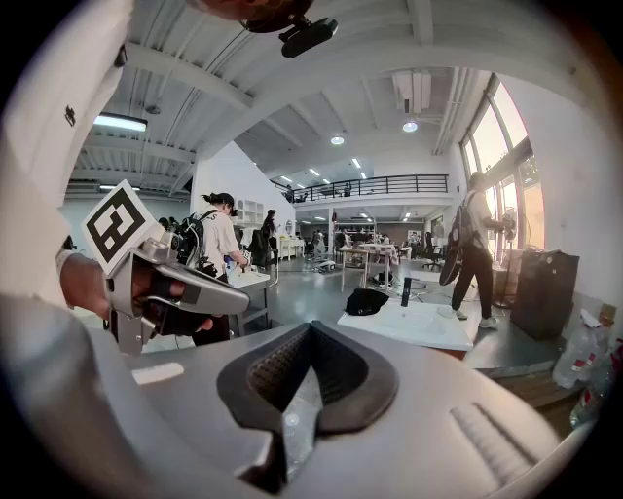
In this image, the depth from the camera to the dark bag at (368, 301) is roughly 79.5 centimeters.
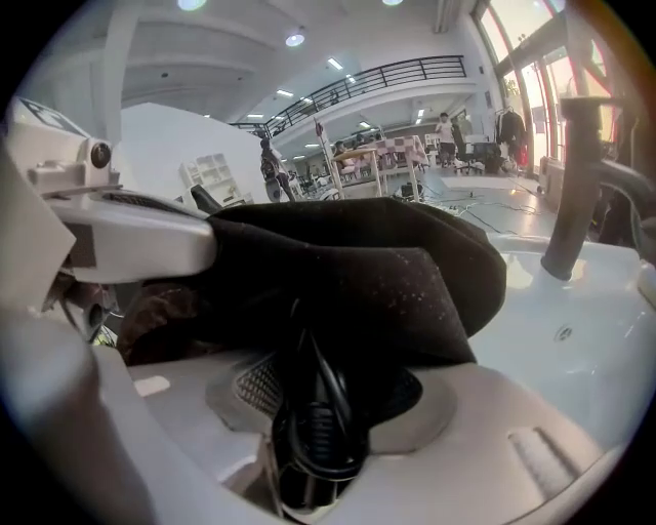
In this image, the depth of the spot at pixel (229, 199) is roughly 297.9 centimeters.
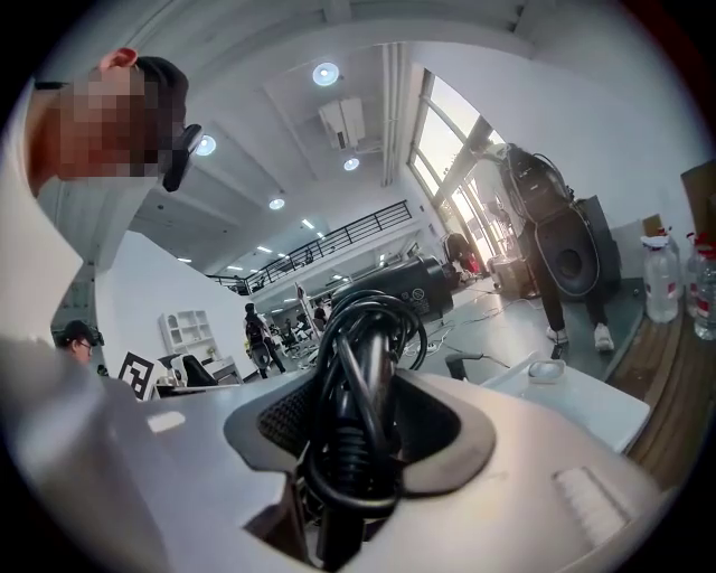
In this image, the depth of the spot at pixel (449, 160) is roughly 318.2 centimeters.
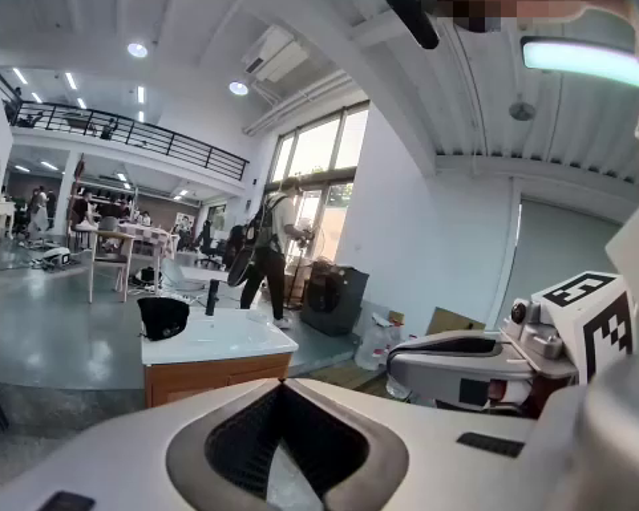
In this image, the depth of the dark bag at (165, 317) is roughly 56.8 centimeters.
